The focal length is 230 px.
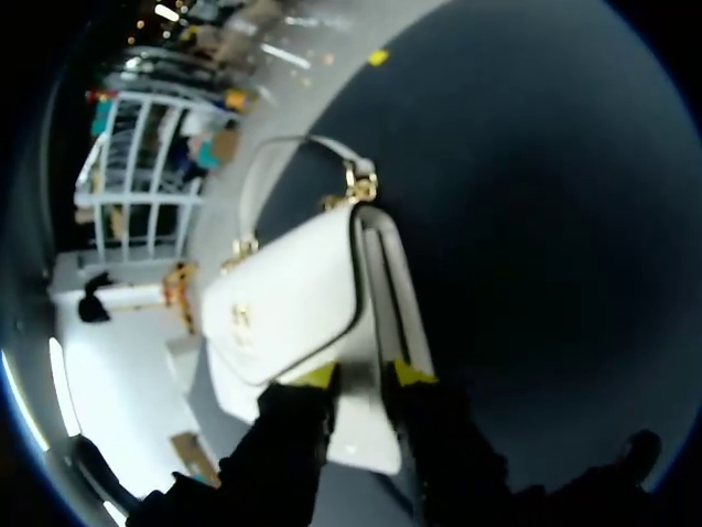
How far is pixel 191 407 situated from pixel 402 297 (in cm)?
119.9

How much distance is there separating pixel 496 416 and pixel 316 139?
23.2 cm

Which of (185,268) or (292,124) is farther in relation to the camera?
(185,268)

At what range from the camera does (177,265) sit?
2.94 meters

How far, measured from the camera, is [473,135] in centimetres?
10.4

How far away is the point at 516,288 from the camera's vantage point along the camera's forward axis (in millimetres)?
95

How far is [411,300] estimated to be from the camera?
128mm

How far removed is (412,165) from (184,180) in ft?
10.00

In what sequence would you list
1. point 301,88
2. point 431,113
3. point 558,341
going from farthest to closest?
point 301,88 → point 431,113 → point 558,341

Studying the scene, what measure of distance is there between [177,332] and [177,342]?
367 millimetres

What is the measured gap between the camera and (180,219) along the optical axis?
2749 millimetres

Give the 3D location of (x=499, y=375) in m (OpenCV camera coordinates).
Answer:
(0.080, 0.060, 0.098)

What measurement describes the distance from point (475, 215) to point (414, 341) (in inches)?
3.01

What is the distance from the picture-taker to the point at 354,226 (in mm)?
113

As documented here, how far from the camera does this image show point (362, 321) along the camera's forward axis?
111mm

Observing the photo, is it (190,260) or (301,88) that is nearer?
(301,88)

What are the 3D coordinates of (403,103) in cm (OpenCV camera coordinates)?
(3.4, -10.7, 12.7)

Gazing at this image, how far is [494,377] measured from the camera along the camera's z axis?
0.10m

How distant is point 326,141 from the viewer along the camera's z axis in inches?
6.49

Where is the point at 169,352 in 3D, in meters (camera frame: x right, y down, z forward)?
(-2.075, 0.965, 1.923)

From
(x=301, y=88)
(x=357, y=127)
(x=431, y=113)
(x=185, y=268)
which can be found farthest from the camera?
(x=185, y=268)

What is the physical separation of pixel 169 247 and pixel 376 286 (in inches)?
163.42

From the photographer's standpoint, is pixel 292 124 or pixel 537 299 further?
pixel 292 124
